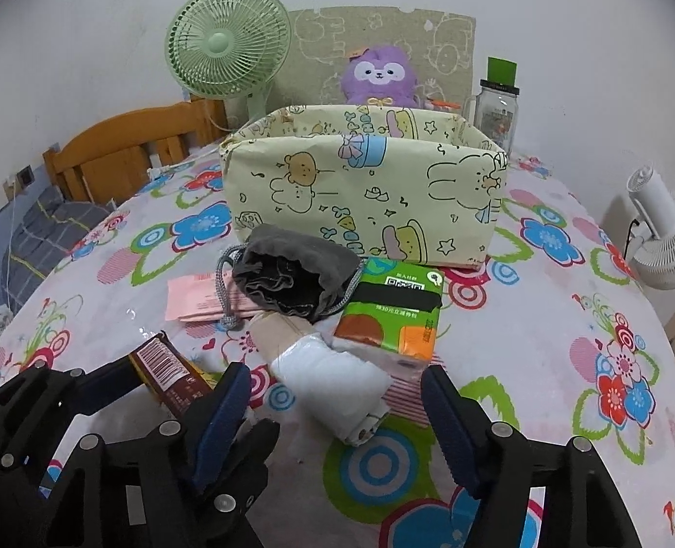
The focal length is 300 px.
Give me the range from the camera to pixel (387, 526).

roughly 9.6 cm

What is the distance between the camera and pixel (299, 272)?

roughly 17.2 cm

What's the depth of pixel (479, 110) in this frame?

roughly 42.0 cm

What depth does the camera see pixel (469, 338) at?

roughly 17.5 cm

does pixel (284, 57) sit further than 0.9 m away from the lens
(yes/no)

no

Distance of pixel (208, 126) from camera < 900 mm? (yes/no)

yes

